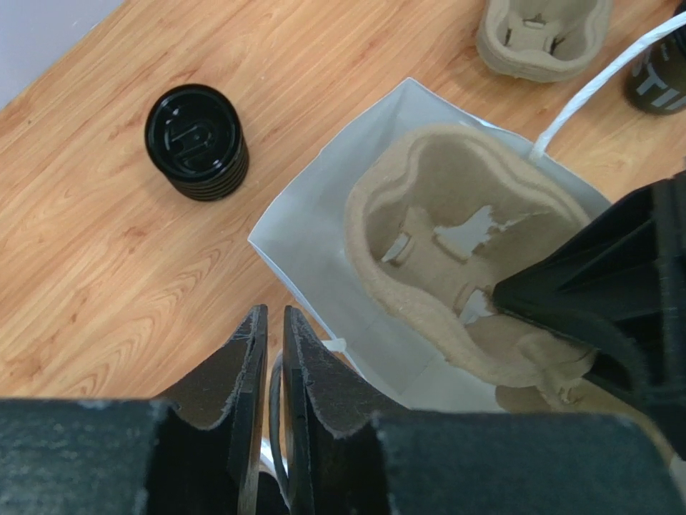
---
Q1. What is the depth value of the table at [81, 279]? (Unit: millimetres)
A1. 512

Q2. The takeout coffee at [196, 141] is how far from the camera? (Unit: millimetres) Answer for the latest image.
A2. 438

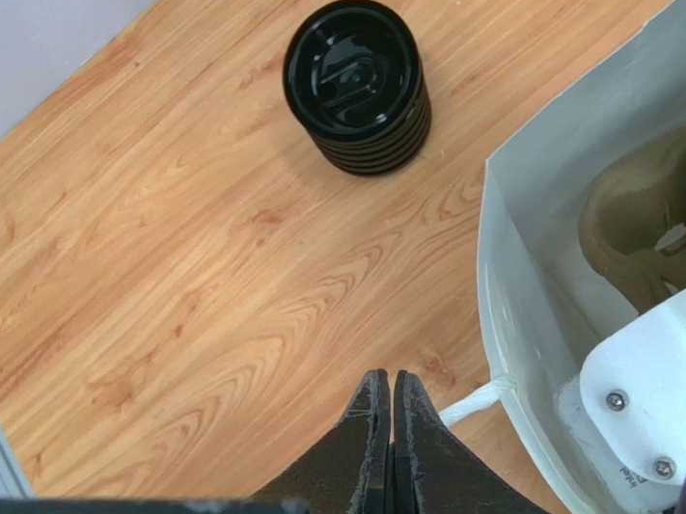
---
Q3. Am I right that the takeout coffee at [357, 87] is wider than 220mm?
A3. no

